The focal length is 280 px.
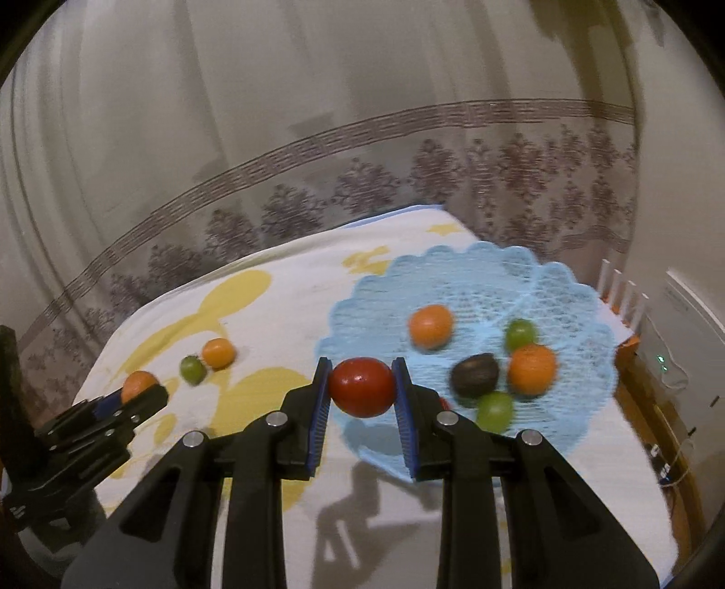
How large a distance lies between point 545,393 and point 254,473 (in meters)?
0.19

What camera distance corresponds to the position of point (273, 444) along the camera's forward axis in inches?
2.64

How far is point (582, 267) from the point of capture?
68.7 centimetres

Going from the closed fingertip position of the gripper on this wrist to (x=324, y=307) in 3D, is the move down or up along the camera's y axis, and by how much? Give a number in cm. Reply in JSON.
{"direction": "up", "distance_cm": 2.4}

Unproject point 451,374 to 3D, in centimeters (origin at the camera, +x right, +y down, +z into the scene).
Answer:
(6.6, 5.6, 18.9)

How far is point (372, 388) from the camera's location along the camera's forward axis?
104mm

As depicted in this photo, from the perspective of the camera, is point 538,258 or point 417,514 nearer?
point 417,514

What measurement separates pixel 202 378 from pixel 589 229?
1008 millimetres

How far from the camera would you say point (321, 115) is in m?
0.44

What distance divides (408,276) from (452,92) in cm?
37.8

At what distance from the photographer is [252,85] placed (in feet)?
1.23

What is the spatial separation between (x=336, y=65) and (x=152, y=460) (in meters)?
0.66

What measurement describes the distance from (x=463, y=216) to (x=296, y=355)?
460mm

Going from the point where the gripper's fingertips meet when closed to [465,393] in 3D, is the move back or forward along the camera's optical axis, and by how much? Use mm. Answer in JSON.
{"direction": "forward", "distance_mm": 45}

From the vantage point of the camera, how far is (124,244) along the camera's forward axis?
1.624 feet

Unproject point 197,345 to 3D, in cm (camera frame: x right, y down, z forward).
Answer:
(-23.7, 7.2, 35.4)

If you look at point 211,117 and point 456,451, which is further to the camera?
point 211,117

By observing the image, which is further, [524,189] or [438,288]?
[524,189]

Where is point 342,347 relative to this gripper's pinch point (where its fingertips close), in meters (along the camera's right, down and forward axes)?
(-0.014, 0.003, 0.084)

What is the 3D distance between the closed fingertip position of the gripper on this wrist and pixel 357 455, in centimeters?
9.4

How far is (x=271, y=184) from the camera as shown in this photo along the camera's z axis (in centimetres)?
49.5

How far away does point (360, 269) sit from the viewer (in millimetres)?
358

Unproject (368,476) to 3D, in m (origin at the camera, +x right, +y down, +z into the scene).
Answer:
(0.006, 0.124, 0.164)

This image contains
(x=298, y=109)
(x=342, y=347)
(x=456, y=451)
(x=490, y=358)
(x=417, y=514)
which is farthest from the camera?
(x=298, y=109)

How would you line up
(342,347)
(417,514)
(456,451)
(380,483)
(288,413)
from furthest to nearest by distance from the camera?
(342,347) → (380,483) → (417,514) → (288,413) → (456,451)

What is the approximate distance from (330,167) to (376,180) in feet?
0.31

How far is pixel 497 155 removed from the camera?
1.443ft
